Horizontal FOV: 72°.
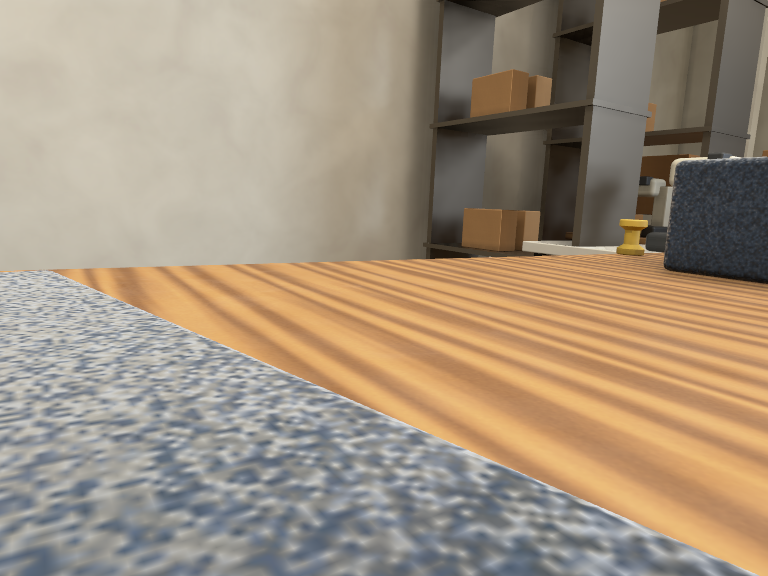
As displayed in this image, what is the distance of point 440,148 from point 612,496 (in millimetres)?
3146

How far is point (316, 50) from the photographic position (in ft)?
9.752

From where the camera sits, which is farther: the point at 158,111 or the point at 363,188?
the point at 363,188

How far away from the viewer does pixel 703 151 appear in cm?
283.8

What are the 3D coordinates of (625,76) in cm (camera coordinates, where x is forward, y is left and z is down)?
(234.0, -106.2, -93.0)

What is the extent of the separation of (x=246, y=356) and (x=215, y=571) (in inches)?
4.73

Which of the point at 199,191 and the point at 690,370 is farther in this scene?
the point at 199,191

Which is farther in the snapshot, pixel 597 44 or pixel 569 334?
pixel 597 44

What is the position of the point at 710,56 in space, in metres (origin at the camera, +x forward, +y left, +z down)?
(4.818, -2.957, -2.097)

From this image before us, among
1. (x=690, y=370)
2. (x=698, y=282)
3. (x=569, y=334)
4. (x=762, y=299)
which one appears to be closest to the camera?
(x=690, y=370)

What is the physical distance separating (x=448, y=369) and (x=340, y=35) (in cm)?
316.5

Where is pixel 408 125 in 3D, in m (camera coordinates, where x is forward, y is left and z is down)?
(3.383, -0.156, -1.034)

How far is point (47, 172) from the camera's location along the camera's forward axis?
7.797ft

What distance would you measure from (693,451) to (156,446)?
0.541ft

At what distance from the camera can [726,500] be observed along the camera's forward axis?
0.147 metres

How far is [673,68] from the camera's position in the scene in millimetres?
4856

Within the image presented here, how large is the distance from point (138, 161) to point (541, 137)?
286.4cm

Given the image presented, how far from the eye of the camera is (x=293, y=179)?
3.017 meters

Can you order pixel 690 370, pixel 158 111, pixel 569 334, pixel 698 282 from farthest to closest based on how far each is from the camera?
pixel 158 111 → pixel 698 282 → pixel 569 334 → pixel 690 370

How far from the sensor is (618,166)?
7.918 ft

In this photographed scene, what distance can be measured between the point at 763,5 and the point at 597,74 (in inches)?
58.20

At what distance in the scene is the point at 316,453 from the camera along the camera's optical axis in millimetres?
125

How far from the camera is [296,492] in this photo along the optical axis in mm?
108
